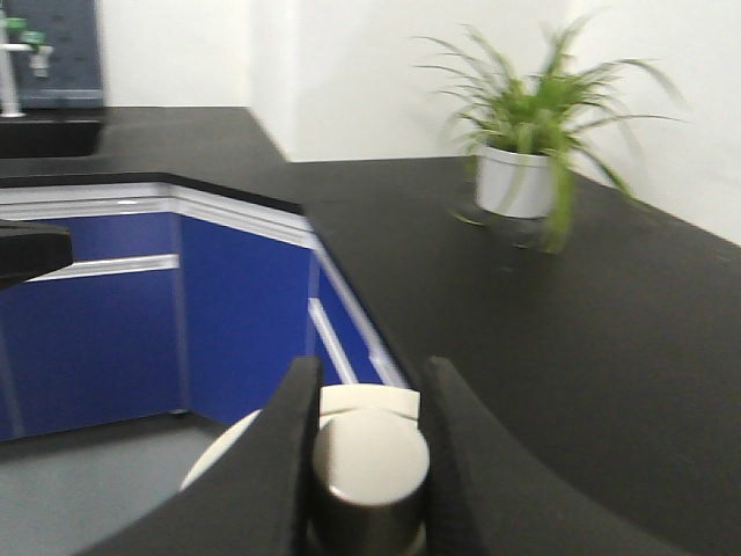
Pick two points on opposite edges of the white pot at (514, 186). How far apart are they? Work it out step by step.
True size ≈ 12.1 cm
Edge pixels: (510, 215), (519, 154)
Size in the image = sqrt((519 - 510)^2 + (215 - 154)^2) = 62 px
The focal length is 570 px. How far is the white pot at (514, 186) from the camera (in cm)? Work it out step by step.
Distance from the camera = focal length * true size / size in the image = 570 * 12.1 / 62 = 111.2 cm
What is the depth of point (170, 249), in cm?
132.6
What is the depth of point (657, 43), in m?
1.19
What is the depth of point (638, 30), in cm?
122.9
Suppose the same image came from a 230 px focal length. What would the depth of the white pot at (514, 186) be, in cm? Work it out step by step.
Distance from the camera = focal length * true size / size in the image = 230 * 12.1 / 62 = 44.9 cm
